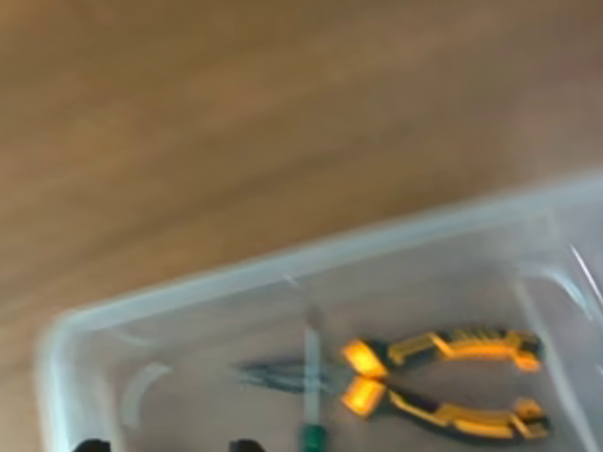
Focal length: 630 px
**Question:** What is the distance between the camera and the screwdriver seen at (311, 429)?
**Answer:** Approx. 34.9 cm.

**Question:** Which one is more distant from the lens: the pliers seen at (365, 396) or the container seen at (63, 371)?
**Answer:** The pliers.

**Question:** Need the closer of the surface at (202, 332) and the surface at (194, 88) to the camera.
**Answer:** The surface at (202, 332).

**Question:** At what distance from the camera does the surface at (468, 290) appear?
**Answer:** Approx. 39.2 cm.

